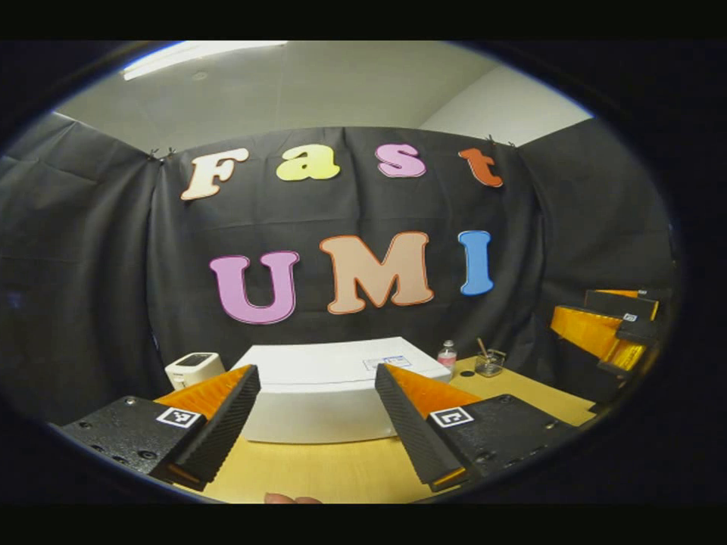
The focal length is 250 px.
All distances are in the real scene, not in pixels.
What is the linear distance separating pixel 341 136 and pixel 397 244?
1.603ft

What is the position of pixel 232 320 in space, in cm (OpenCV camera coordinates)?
(-39.5, 16.9, 64.8)

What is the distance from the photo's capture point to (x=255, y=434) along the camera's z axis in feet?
0.973

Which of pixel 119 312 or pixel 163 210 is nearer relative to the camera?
pixel 119 312

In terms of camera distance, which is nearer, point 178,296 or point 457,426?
point 457,426

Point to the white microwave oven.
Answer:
[329, 390]

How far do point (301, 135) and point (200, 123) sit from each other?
0.818 m

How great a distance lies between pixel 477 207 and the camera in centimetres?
77.4

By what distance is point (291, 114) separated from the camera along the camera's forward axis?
3.244 ft

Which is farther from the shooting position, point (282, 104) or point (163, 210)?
point (282, 104)

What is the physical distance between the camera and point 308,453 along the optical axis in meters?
0.292

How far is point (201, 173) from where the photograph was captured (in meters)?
0.628

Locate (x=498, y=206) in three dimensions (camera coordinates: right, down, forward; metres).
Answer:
(0.502, -0.267, 0.751)

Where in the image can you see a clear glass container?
[489,363]

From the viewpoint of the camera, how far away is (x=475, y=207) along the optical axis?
2.545 feet

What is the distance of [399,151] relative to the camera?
2.563 ft

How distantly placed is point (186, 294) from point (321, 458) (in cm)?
66.4

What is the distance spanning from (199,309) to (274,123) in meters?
1.171

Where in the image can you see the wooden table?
[317, 473]

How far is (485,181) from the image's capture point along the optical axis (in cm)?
76.3

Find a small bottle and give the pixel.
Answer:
(447, 354)
